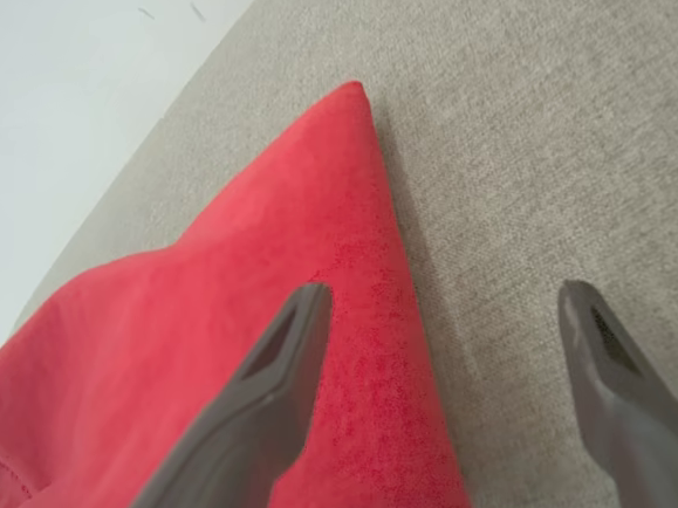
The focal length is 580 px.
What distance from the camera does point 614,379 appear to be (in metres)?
0.078

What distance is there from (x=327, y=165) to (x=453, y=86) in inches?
1.76

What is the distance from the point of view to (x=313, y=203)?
176 mm

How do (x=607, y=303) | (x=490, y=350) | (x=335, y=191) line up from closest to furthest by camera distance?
(x=607, y=303) < (x=490, y=350) < (x=335, y=191)

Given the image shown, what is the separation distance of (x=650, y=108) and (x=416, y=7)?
11.6 cm

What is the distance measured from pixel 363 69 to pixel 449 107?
6.4 cm

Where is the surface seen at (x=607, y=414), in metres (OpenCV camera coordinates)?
(0.038, 0.023, 0.076)

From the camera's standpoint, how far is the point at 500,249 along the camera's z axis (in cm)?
13.0

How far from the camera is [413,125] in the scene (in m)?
0.177

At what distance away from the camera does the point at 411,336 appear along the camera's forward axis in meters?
0.136

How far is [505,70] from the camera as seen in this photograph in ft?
0.491

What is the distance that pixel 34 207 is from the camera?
78.5 cm

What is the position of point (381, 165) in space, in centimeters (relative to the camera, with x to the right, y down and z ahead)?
(1.3, -2.7, 18.1)

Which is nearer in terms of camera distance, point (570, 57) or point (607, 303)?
point (607, 303)

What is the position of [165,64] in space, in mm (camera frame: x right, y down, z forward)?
(-168, -188, 636)

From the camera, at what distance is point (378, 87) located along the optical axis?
0.203m

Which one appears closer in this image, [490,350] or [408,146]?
[490,350]

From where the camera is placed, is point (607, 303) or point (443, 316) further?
point (443, 316)

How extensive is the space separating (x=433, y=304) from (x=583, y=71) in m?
0.066

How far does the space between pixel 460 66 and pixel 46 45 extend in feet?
1.882

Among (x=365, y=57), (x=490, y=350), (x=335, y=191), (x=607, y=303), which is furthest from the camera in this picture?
(x=365, y=57)

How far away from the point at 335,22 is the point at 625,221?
191mm

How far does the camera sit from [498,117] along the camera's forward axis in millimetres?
146
